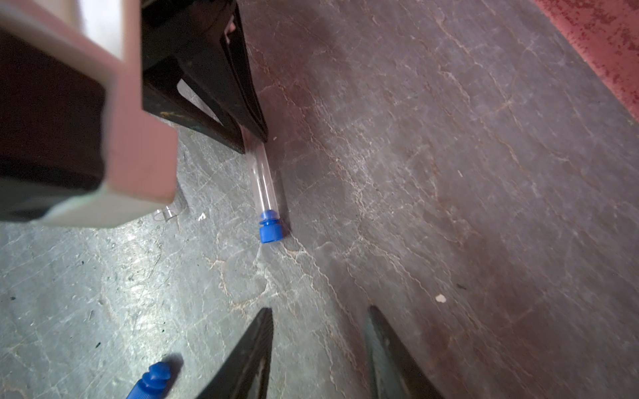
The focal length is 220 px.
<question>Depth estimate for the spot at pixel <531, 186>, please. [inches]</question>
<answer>The depth is 7.8 in.</answer>
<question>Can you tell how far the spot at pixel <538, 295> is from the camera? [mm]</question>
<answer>I'd estimate 172 mm.</answer>
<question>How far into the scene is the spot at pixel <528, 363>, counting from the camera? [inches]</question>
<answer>6.2 in, roughly.</answer>
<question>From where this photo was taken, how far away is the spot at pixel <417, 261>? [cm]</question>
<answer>Close to 17.2 cm.</answer>
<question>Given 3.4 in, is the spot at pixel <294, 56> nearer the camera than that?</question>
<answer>no</answer>
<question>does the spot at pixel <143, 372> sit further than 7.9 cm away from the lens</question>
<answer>yes</answer>
